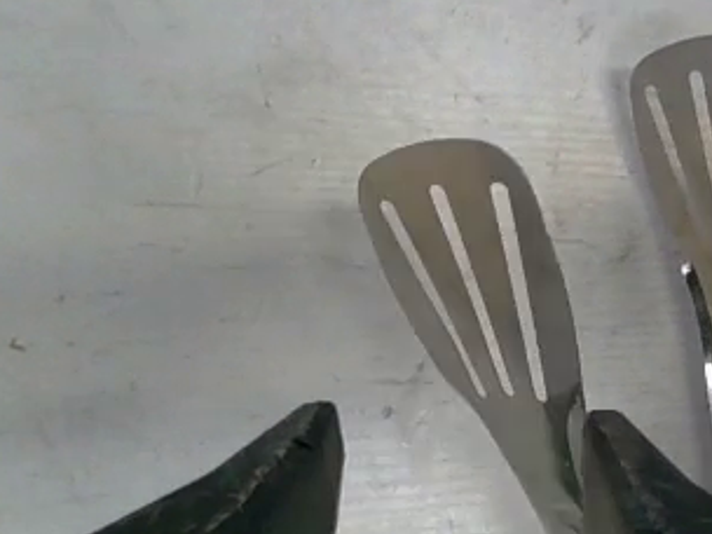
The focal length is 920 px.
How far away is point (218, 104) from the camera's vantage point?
9.68 inches

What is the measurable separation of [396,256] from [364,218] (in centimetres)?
1.3

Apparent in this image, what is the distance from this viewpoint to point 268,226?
0.247 m

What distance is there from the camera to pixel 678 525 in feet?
0.289

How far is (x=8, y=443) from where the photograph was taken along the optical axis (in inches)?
9.59

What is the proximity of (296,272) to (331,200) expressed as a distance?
21mm

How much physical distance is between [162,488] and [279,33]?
0.122 m

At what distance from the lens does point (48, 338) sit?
244 millimetres

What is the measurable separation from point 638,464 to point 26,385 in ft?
0.585

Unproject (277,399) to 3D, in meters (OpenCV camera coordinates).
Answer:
(-0.020, 0.035, 0.248)

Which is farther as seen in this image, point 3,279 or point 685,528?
point 3,279

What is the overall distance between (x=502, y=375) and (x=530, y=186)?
53mm

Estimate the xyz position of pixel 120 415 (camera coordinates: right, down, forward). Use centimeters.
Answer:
(-6.0, 3.9, 24.5)

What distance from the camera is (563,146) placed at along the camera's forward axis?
9.95 inches

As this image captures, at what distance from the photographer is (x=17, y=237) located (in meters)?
0.243

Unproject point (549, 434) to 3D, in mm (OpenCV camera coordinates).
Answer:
(54, 47, 252)

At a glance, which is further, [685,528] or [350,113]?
[350,113]

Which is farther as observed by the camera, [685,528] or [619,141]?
[619,141]

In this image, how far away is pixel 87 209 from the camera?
0.800 ft

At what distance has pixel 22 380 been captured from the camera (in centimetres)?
24.4

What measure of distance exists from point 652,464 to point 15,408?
0.182m
